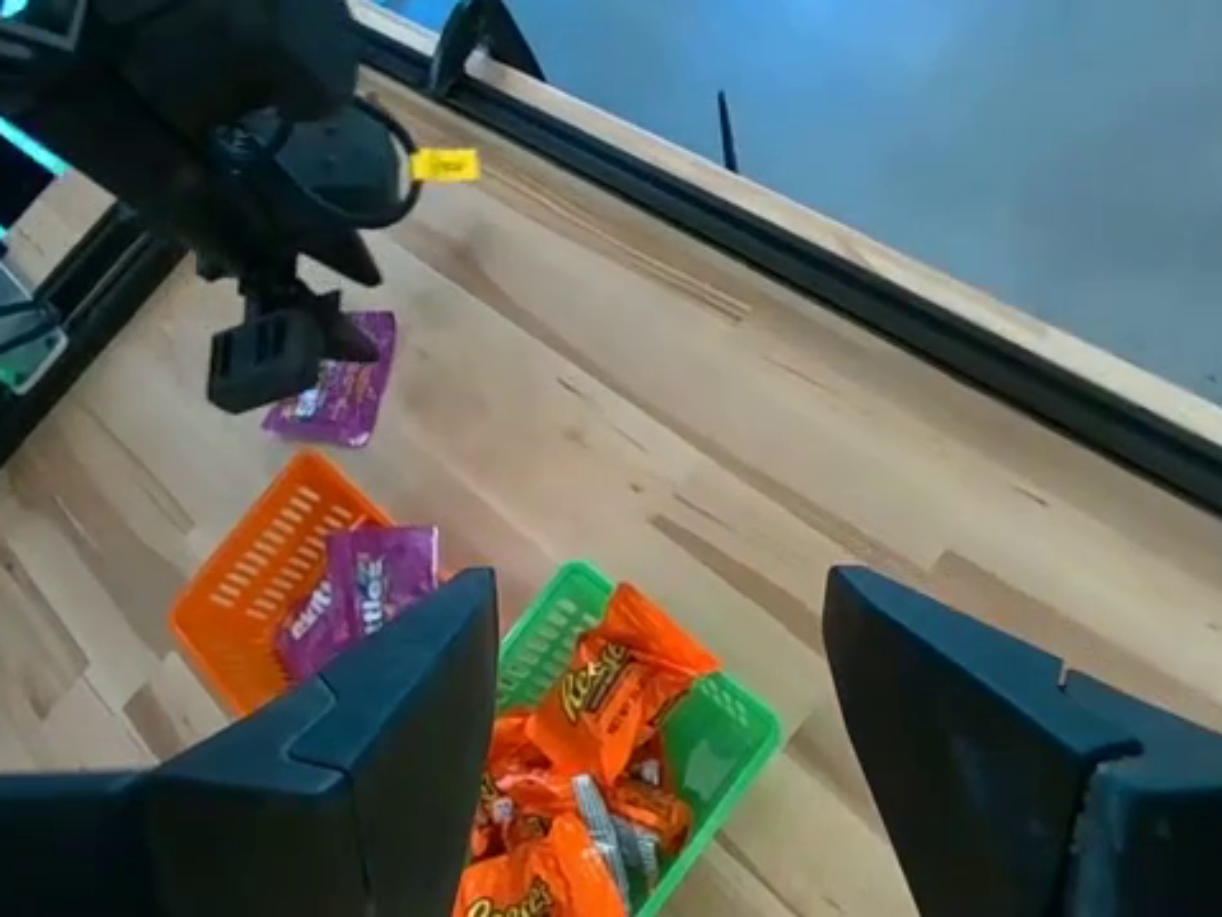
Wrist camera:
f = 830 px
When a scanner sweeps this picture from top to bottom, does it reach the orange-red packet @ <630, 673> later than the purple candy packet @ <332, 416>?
yes
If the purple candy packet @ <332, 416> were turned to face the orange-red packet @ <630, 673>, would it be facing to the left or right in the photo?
right
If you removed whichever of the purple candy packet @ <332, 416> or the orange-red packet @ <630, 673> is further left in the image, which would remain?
the orange-red packet
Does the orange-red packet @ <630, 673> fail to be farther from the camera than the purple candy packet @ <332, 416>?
yes
